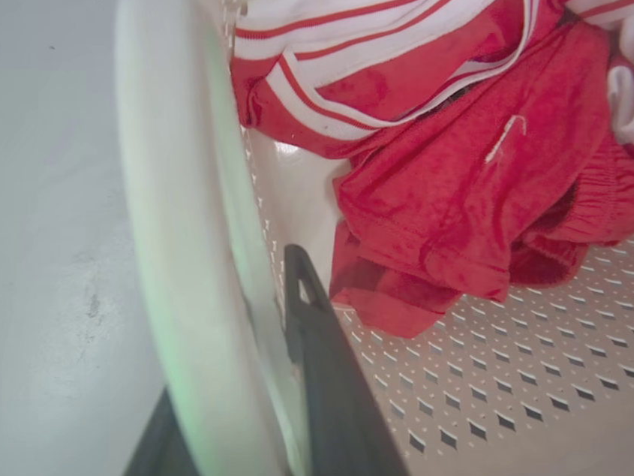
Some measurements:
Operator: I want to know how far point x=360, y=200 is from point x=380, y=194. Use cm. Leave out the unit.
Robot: 1.2
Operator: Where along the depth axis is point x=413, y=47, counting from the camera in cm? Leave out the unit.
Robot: 18.6
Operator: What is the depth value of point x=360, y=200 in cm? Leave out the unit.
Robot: 20.8
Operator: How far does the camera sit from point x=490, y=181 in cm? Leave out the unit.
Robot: 19.6
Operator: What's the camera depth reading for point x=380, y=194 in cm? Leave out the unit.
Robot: 20.4
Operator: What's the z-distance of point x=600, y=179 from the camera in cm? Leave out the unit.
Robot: 18.3
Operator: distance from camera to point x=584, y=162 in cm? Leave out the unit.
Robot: 18.2
